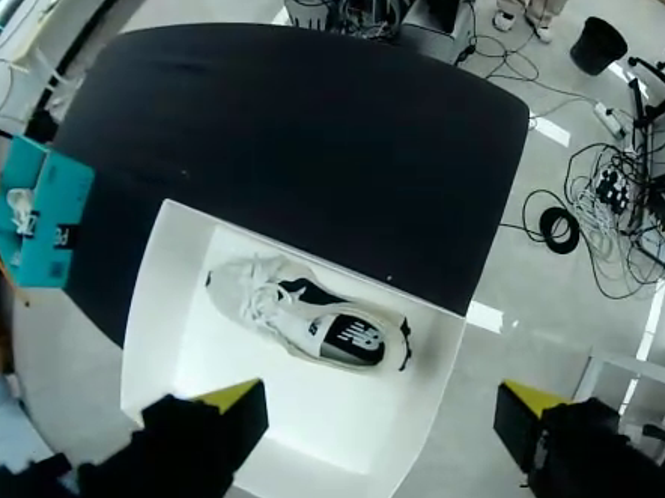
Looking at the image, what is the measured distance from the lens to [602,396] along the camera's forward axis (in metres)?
0.94

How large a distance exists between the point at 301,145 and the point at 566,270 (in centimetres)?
118.9

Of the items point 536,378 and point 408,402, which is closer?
point 408,402

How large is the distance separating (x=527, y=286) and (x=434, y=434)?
0.72 m

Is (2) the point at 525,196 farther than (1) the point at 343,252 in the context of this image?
Yes

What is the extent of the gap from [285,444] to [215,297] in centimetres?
25.6

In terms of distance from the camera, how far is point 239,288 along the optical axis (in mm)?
397

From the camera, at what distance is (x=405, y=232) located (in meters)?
0.44

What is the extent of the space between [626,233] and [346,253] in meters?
1.42

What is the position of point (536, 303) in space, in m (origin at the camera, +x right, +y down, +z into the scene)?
(0.812, 0.207, 1.070)

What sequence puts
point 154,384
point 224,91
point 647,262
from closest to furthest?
1. point 154,384
2. point 224,91
3. point 647,262

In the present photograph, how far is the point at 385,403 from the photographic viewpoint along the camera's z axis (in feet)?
1.37

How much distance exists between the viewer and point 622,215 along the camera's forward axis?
1.00 metres

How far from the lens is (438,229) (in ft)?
1.42

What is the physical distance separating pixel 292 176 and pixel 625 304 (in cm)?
151.2

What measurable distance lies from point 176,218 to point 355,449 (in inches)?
16.60

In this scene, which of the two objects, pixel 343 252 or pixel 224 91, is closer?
pixel 343 252

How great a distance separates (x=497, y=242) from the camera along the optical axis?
1127 millimetres

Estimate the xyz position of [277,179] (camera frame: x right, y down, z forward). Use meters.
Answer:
(-0.087, -0.108, 0.482)

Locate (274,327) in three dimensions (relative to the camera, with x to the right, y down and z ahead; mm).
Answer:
(-70, 92, 367)

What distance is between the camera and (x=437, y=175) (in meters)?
0.44

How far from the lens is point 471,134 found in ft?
1.44

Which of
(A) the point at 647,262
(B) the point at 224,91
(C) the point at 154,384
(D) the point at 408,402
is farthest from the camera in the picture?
(A) the point at 647,262
